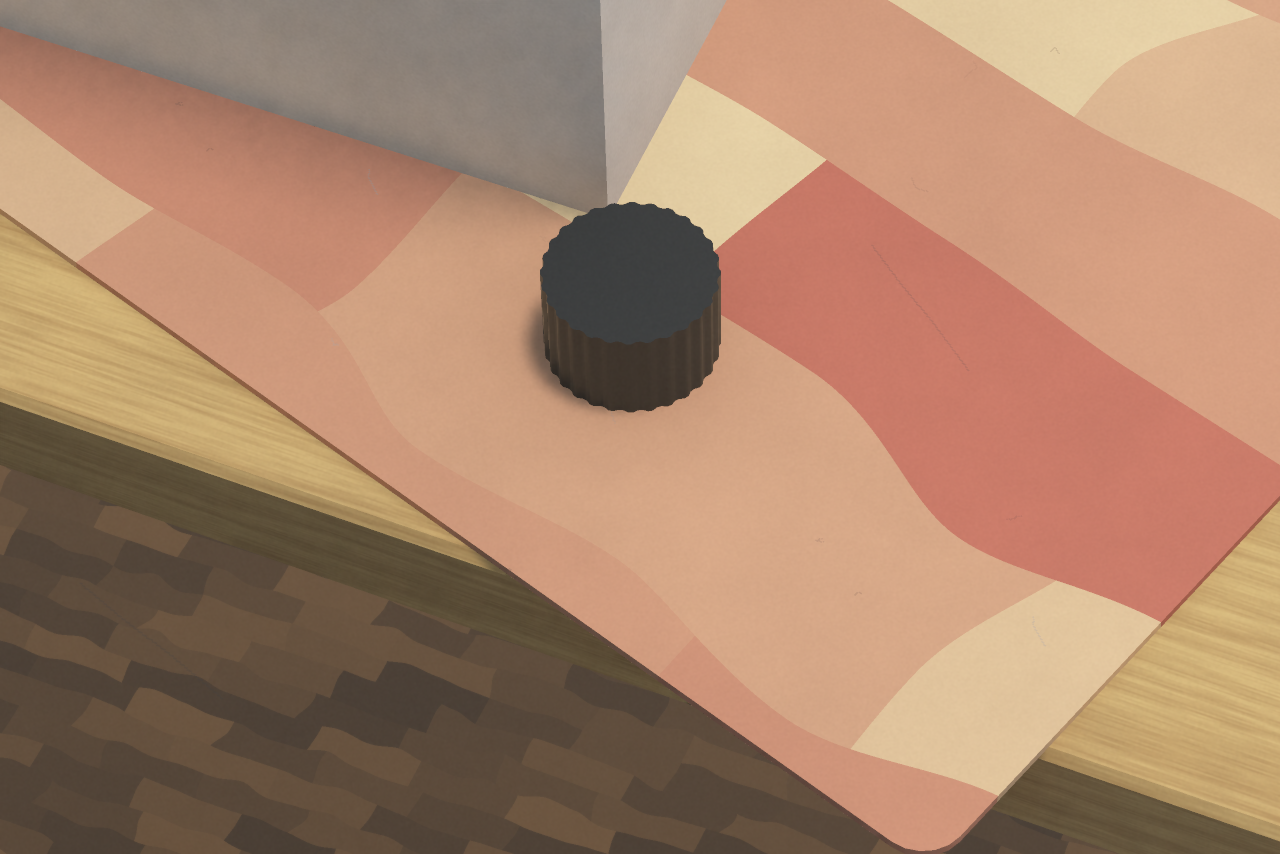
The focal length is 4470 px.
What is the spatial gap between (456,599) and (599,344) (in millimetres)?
60

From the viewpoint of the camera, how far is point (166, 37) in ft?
3.095

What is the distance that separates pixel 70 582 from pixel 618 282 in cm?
101.0

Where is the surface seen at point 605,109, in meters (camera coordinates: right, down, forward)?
(-0.007, -0.064, 0.903)

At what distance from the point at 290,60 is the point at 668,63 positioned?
7.9 cm

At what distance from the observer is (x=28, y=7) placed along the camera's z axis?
95.5 cm

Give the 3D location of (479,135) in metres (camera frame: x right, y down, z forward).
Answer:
(-0.033, -0.060, 0.926)

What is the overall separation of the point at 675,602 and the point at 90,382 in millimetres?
132

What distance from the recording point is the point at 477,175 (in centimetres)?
93.7

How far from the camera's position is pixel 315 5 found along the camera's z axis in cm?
91.4

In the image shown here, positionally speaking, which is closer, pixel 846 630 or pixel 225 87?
pixel 846 630

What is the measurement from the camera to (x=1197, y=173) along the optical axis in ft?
3.068

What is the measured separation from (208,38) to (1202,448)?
0.225 meters

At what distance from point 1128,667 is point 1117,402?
62 millimetres

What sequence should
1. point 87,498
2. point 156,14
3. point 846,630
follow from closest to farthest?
point 846,630, point 156,14, point 87,498

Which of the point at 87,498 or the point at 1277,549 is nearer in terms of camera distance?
the point at 1277,549

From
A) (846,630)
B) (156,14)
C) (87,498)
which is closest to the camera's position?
(846,630)

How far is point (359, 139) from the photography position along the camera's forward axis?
944mm

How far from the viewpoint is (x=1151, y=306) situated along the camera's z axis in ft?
3.001

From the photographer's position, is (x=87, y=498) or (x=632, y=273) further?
(x=87, y=498)

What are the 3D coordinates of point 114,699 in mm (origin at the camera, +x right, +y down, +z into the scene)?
(-216, 112, 1835)

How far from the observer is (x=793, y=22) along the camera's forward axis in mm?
962

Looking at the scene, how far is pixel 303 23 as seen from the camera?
3.018ft
